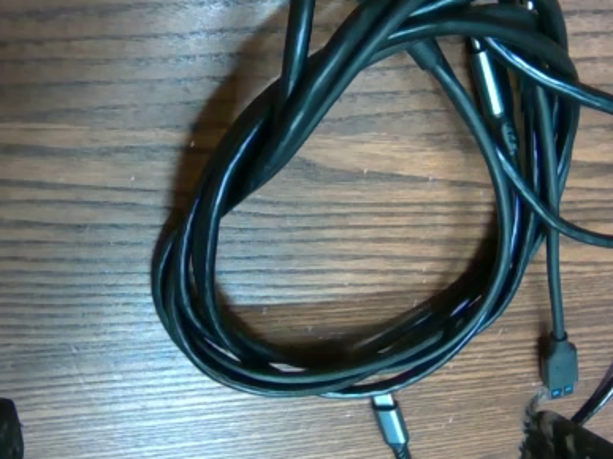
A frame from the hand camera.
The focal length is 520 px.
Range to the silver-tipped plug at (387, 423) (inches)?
about 8.6 inches
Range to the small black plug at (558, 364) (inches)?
about 9.0 inches
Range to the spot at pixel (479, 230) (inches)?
about 7.5 inches
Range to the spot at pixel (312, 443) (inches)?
about 8.7 inches
